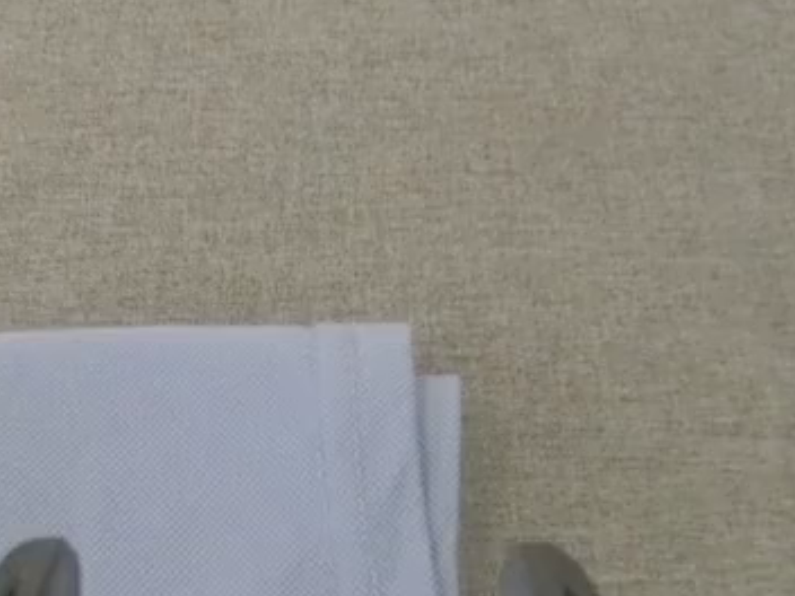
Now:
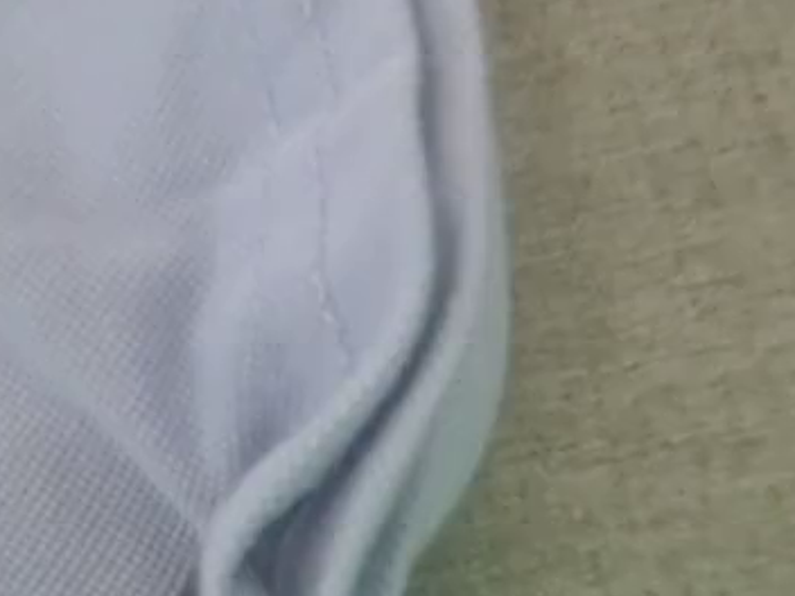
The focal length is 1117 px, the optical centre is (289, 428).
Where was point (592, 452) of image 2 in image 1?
out of view
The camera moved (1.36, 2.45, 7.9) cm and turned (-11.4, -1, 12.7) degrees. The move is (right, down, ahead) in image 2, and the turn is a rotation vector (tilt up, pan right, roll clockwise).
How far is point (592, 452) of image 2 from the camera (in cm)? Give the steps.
Same point in image 1: out of view, so can't triangulate
Depth ≈ 10.1 cm
